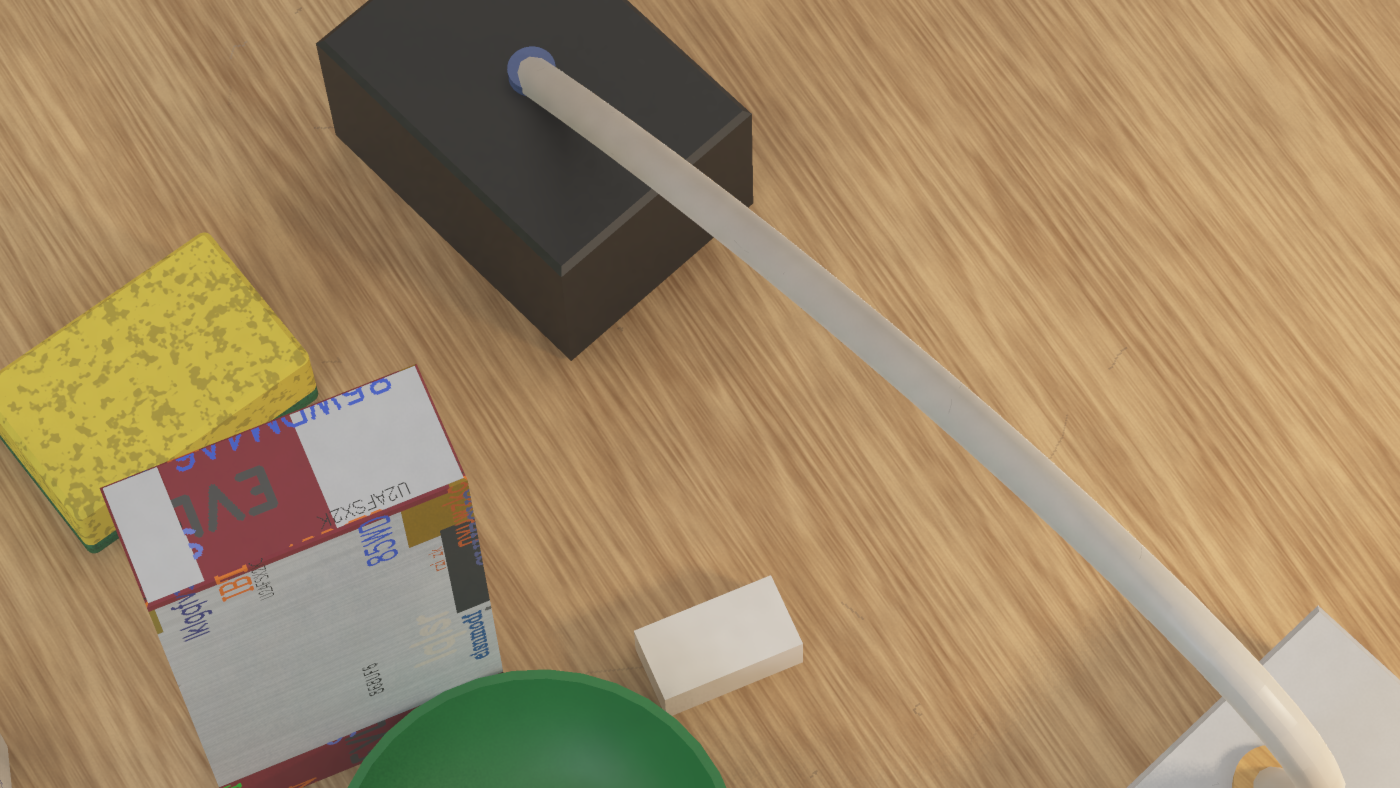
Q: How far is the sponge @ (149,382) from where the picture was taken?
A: Approx. 1.27 m
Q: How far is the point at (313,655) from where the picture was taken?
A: Approx. 1.16 m
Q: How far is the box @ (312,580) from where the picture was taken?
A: Approx. 1.11 m
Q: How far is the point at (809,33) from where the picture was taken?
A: Approx. 1.35 m
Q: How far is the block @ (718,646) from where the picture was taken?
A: Approx. 1.24 m
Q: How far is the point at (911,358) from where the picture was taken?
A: Approx. 1.08 m
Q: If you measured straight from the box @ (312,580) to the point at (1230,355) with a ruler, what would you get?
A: Approx. 0.34 m
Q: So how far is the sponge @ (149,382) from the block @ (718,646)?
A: Approx. 0.20 m
